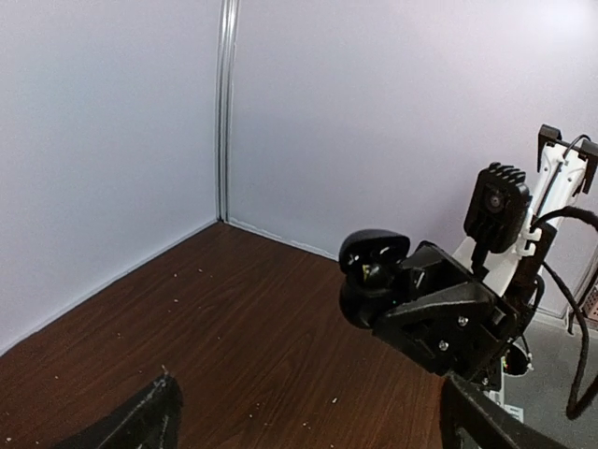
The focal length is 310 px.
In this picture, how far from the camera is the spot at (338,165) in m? 0.742 m
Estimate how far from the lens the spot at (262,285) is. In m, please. 0.653 m
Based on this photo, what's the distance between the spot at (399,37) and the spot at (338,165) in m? 0.332 m
